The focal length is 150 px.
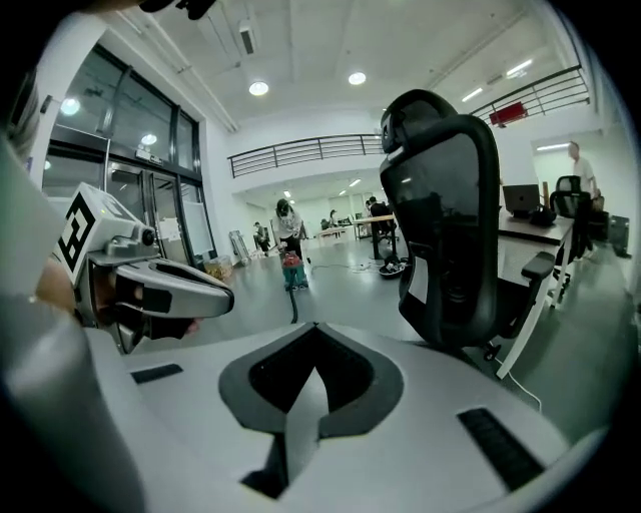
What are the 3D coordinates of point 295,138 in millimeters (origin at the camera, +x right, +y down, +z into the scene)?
(-659, -3758, 4387)

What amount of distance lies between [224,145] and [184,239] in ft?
11.913

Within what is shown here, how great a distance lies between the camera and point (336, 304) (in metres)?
1.575

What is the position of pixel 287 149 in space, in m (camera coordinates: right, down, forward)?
(-0.920, -3.363, 4.461)

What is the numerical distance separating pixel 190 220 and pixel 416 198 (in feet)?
13.614

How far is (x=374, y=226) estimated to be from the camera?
260.4 centimetres

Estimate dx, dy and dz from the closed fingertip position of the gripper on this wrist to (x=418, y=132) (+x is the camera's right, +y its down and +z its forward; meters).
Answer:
(0.283, -0.372, 0.194)

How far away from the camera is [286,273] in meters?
2.116

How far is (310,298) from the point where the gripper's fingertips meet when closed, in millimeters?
1775

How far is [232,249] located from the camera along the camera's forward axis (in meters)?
4.208

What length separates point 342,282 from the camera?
2.082 m

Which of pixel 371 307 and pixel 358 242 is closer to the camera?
pixel 371 307

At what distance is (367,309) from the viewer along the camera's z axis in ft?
4.480

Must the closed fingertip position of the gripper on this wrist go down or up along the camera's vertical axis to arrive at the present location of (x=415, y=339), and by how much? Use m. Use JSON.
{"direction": "down", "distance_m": 0.569}

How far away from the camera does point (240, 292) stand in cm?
236.3

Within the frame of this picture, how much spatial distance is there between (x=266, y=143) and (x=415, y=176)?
5562 millimetres

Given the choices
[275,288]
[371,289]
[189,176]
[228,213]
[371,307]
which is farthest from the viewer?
[228,213]

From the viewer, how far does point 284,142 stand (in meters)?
4.390

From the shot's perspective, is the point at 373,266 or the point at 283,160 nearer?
the point at 373,266

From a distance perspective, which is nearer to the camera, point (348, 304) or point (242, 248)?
point (348, 304)

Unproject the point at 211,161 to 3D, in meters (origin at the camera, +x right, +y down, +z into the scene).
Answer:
(-2.881, -2.475, 3.368)

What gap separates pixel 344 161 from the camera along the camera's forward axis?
14.967ft

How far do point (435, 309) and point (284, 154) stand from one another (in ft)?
17.983

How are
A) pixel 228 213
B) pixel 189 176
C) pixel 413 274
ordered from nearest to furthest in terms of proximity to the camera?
pixel 413 274
pixel 189 176
pixel 228 213

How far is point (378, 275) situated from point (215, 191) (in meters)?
4.419

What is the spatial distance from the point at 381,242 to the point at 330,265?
6.033ft

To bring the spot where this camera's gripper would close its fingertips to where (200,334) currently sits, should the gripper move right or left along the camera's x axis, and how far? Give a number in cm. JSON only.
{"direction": "left", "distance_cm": 125.6}
